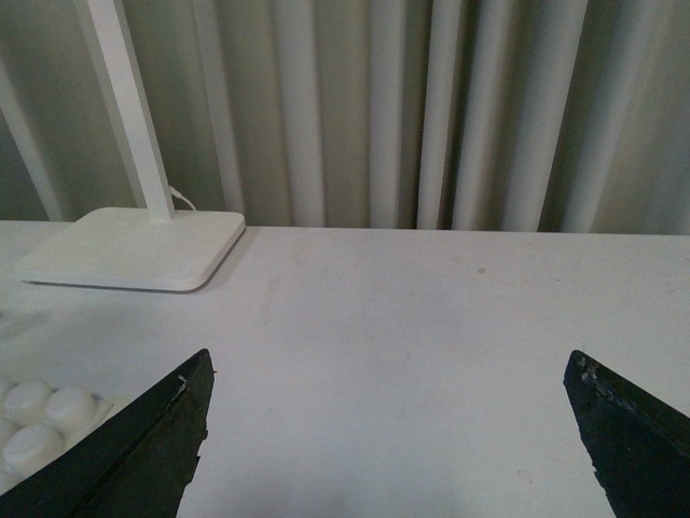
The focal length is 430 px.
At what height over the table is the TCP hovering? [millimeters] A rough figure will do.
I'd estimate 166 mm.
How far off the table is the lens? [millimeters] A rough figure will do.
The camera is at 237 mm.
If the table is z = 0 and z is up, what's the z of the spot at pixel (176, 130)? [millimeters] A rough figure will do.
Its height is 106 mm.
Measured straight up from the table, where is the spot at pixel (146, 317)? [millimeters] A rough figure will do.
It's 0 mm up.
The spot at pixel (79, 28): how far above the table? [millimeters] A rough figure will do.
It's 227 mm up.
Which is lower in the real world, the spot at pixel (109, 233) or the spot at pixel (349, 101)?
The spot at pixel (109, 233) is lower.
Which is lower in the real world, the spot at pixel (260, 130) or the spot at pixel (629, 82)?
It's the spot at pixel (260, 130).
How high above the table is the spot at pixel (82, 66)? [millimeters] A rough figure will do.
It's 187 mm up.
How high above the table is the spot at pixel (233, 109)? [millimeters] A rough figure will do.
It's 136 mm up.
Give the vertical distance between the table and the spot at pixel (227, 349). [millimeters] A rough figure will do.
It's 0 mm up.
